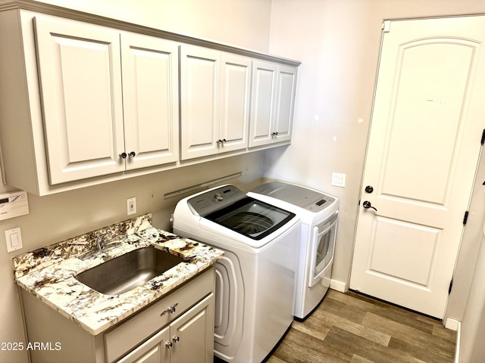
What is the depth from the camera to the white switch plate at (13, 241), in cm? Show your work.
Edges: (12, 228), (15, 250)
Actual span across the view ≈ 10.4 cm
Apparent span = √((15 − 12)² + (250 − 228)²) = 22 px
Focal length ≈ 320 px
Depth = focal length × actual span / apparent span = 320 × 10.4 / 22 = 151.3 cm
